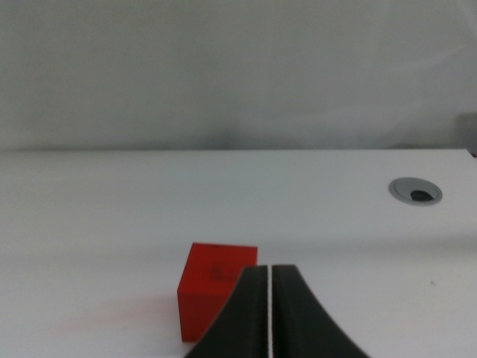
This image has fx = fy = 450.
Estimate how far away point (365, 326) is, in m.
0.343
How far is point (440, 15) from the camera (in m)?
0.546
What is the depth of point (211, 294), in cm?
30.3
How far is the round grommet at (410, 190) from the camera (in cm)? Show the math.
Physical size ≈ 5.7 cm
Opposite edges: (389, 186), (441, 196)
Size in pixels = √((441 - 389)² + (196 - 186)²) = 53 px
Depth = focal length × physical size / size in pixels = 450 × 5.7 / 53 = 48.4 cm
